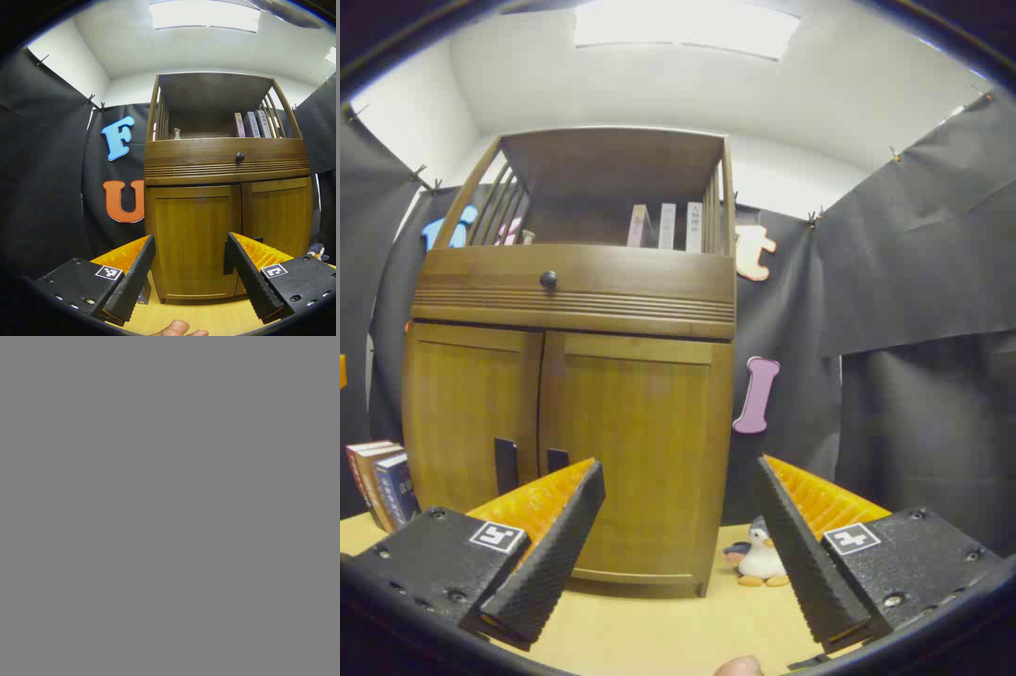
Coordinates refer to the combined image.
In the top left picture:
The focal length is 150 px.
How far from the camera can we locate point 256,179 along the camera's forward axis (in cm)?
35.9

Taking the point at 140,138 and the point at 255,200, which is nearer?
the point at 255,200

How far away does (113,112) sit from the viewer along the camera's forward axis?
108.7cm

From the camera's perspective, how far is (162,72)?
1866 mm

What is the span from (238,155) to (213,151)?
0.07 metres

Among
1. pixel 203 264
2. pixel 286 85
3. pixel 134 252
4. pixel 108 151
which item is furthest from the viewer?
pixel 286 85

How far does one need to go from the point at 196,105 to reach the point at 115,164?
0.64m

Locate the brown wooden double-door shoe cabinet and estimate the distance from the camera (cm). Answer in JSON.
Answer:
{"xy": [228, 186], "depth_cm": 37.3}

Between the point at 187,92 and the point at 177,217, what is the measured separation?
0.68 m

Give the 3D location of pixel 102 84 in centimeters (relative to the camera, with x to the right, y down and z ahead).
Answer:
(-108.8, -144.4, 179.7)

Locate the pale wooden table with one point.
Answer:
[200,317]

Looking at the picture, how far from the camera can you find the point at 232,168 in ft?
1.25

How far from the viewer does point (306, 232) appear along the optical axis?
287mm

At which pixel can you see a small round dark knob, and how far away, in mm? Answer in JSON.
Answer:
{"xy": [240, 157], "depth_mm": 375}

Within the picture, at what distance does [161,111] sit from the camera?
27.46 inches

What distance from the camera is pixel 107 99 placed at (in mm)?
1851

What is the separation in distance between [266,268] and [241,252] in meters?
0.04

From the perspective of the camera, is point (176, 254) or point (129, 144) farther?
point (129, 144)

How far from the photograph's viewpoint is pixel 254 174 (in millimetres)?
363

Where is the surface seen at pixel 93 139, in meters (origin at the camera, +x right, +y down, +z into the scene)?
(-0.541, -0.229, 0.961)
